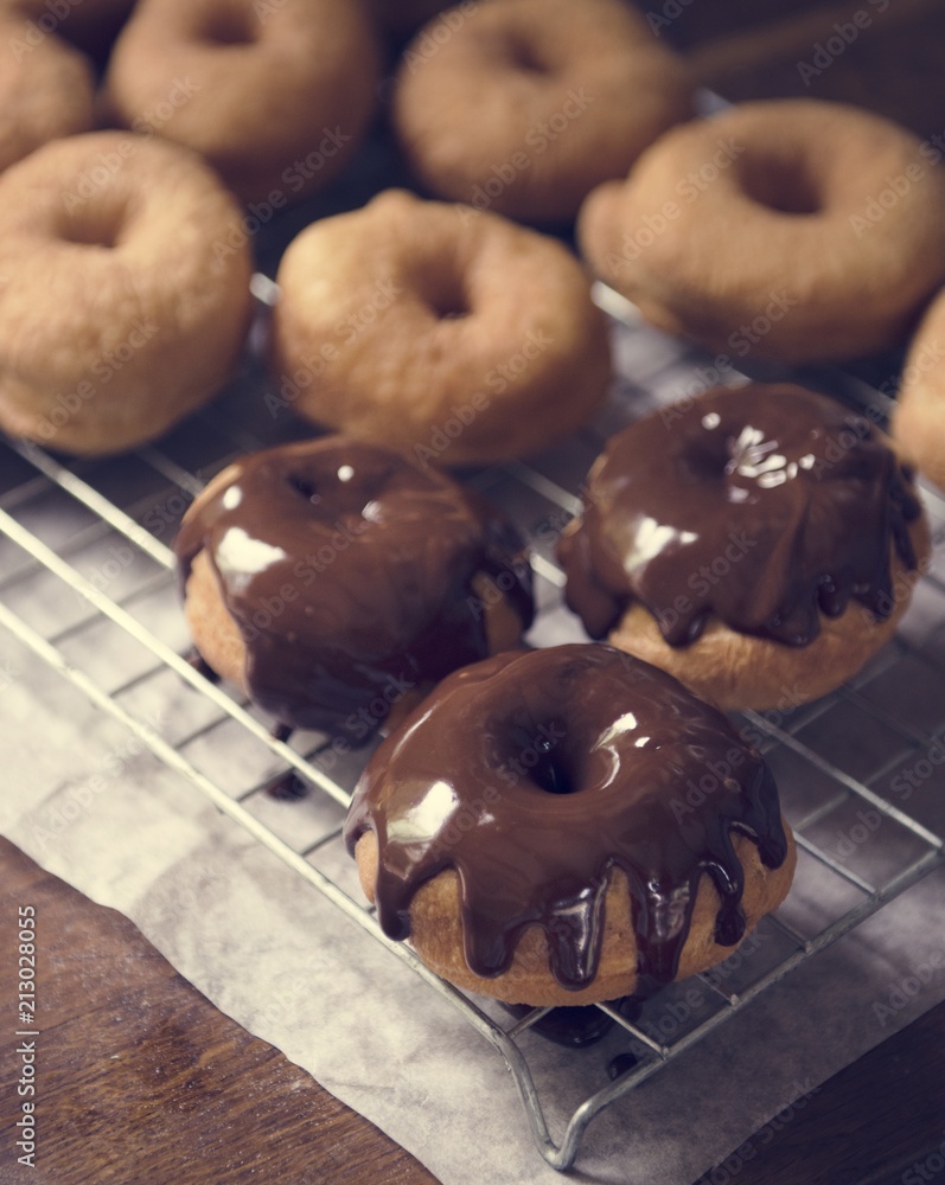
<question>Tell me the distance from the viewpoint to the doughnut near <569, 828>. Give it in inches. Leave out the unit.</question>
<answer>16.4</answer>
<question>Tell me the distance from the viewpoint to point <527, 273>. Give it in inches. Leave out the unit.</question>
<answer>21.9</answer>
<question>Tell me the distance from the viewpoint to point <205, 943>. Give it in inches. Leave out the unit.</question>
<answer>18.3</answer>
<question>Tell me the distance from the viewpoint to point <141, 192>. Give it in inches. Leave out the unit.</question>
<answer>22.2</answer>
